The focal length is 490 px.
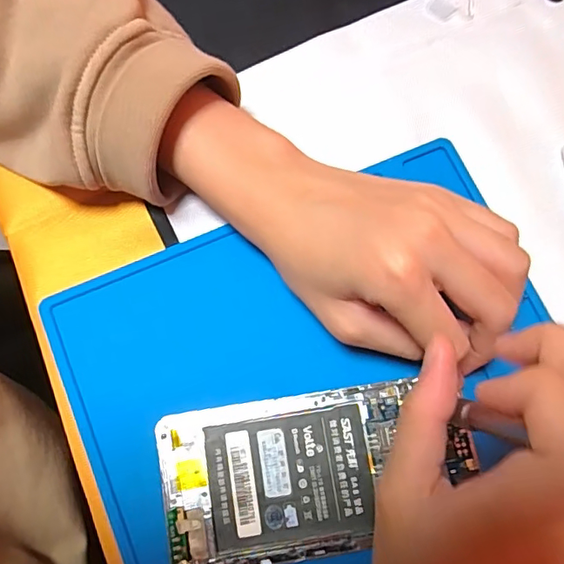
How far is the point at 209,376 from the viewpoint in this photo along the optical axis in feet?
0.795

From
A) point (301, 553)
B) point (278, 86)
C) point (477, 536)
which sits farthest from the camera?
point (278, 86)

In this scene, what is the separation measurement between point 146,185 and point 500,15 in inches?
8.88

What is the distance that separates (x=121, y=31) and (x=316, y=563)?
242 mm

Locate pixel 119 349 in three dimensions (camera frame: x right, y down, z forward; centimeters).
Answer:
(-8.2, 3.6, 24.5)

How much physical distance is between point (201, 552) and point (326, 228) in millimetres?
150

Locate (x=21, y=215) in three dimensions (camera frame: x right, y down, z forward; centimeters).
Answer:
(-13.7, -3.2, 26.5)

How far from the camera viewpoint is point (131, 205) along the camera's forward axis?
0.260 meters

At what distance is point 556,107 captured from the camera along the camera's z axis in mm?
278

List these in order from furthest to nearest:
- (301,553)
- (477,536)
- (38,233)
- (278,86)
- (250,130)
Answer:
(278,86) > (38,233) > (250,130) > (301,553) > (477,536)

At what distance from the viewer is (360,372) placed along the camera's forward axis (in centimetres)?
23.1

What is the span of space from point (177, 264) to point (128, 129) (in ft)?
0.219

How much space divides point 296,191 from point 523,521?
0.155 meters

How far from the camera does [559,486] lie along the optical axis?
10.6cm

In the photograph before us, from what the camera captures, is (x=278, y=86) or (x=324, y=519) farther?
(x=278, y=86)

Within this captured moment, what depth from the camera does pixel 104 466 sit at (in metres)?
0.224

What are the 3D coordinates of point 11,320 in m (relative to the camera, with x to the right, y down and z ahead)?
(-0.260, 0.041, 0.472)

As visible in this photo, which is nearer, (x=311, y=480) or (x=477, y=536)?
(x=477, y=536)

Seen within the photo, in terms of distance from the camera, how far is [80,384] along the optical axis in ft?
0.784

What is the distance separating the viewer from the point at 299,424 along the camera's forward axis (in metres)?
0.222

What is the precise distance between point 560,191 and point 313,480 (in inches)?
7.57

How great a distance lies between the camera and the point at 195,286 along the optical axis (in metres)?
0.252

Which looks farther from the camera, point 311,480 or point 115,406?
point 115,406
